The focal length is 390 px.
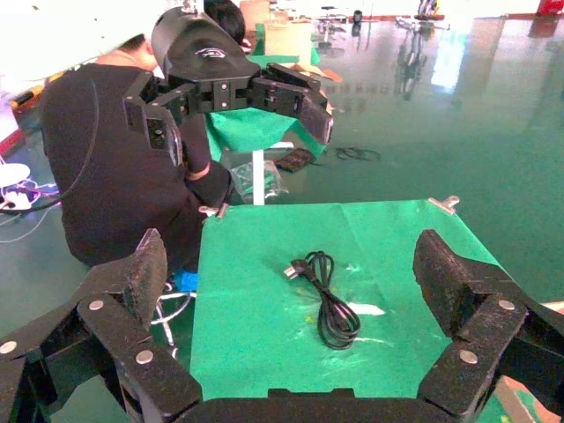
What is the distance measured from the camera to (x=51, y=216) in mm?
2211

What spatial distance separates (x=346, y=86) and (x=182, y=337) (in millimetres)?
3300

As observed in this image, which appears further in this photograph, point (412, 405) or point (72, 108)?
point (72, 108)

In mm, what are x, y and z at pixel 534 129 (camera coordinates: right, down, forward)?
(2010, -650, 3150)

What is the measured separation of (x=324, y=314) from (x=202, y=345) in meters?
0.207

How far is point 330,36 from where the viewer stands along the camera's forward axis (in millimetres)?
5534

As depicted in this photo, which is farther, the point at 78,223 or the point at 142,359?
the point at 78,223

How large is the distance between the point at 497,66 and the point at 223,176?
459.0 cm

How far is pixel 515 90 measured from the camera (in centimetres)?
388.8

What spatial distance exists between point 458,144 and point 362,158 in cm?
76.8

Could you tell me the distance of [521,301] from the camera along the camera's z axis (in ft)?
0.333

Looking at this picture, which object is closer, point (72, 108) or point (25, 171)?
point (72, 108)

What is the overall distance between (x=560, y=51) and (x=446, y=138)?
3433 millimetres

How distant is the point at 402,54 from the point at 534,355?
5407 millimetres

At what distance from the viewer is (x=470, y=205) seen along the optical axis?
7.341 feet

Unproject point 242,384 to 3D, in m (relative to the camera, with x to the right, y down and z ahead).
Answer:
(-0.056, 0.246, 0.540)

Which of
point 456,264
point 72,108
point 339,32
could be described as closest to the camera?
point 456,264

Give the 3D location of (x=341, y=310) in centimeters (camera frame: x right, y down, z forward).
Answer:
(9.9, 16.6, 64.6)

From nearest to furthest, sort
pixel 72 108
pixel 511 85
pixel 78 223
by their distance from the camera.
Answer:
pixel 72 108
pixel 78 223
pixel 511 85

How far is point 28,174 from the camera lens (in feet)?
7.637

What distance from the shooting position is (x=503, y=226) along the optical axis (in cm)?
207.0

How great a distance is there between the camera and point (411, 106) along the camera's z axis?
11.675ft

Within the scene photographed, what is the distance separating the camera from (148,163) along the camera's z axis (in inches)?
36.13
